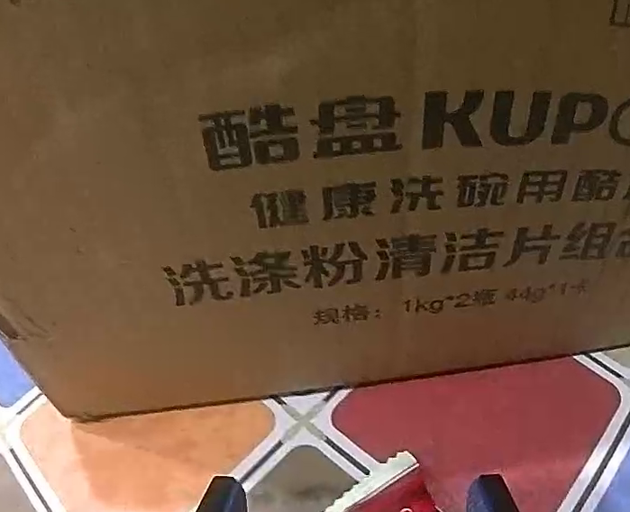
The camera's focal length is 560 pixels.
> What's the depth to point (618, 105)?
approximately 3.6 inches
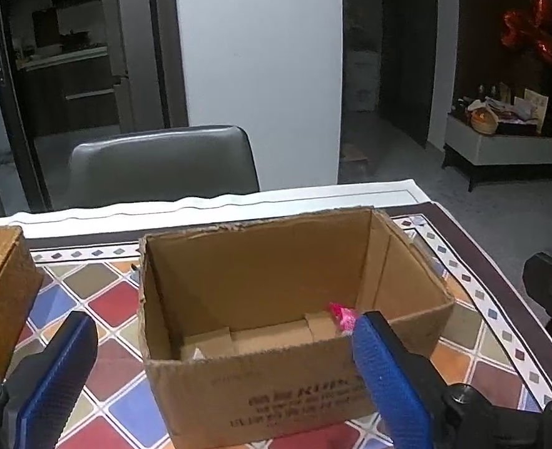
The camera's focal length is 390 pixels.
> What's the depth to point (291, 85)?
approximately 53.7 inches
